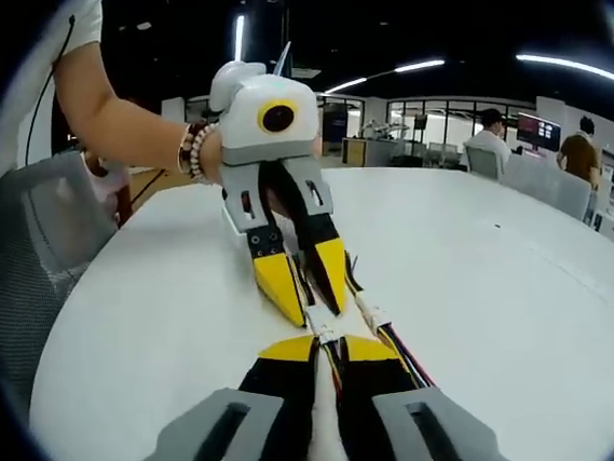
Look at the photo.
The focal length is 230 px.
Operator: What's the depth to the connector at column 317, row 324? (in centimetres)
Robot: 13.4 cm
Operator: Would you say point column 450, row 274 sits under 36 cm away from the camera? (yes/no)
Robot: Yes
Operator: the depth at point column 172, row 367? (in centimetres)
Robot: 9.8 cm
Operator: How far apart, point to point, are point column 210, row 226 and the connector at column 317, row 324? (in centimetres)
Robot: 21.3 cm
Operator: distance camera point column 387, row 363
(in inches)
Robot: 2.9 in
